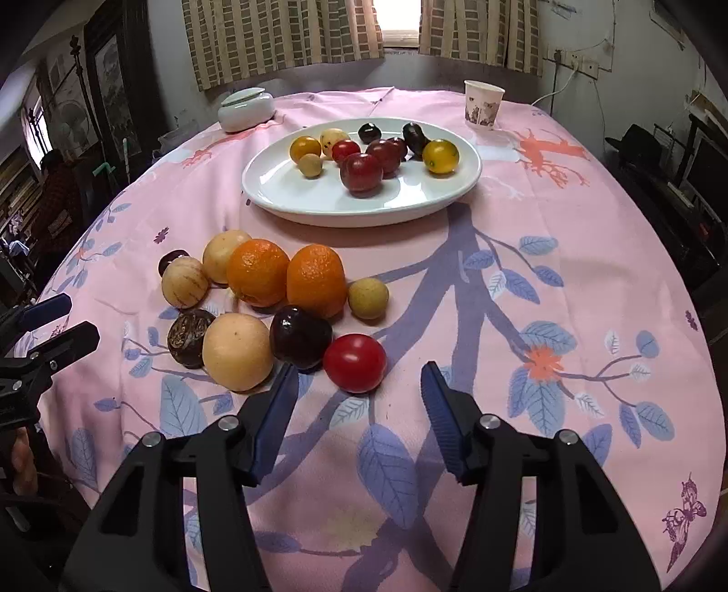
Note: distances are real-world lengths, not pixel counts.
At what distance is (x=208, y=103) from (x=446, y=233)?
62.80 inches

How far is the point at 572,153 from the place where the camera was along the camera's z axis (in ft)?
1.013

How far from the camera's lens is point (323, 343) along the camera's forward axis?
150 mm

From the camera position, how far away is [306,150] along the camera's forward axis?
0.955ft

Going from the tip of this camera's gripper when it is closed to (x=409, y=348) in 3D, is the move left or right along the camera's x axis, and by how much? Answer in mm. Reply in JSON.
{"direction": "right", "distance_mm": 28}

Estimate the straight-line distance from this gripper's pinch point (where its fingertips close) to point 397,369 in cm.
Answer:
3.2

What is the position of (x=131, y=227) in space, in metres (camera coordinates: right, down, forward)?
(-0.340, -0.104, 0.302)

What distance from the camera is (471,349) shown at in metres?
0.156

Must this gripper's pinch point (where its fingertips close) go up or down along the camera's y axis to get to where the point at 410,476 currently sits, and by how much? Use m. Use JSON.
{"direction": "down", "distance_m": 0.051}

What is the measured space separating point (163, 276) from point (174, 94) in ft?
5.660

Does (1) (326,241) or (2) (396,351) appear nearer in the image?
(2) (396,351)

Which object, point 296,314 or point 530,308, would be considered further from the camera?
point 530,308

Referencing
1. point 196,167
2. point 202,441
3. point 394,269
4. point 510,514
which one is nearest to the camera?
point 510,514

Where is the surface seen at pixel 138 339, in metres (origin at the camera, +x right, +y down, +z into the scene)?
(-0.186, 0.035, 0.178)

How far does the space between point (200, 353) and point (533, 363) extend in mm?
205

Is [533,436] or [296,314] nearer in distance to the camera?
[533,436]

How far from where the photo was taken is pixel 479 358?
0.152 m

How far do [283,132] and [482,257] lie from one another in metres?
0.431

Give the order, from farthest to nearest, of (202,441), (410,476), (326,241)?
1. (326,241)
2. (410,476)
3. (202,441)

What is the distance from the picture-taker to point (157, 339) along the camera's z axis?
0.581 feet

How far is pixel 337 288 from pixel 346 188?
0.133 metres

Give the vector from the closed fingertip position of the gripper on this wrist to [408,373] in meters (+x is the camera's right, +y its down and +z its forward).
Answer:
(0.026, 0.006, 0.022)

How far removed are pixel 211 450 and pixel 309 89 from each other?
1.377 meters

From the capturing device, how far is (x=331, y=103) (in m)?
0.531

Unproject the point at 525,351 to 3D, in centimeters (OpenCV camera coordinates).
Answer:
(10.1, 3.3, 14.8)

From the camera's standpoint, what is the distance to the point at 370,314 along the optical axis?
166 mm

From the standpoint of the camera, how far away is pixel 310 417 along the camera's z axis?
0.459ft
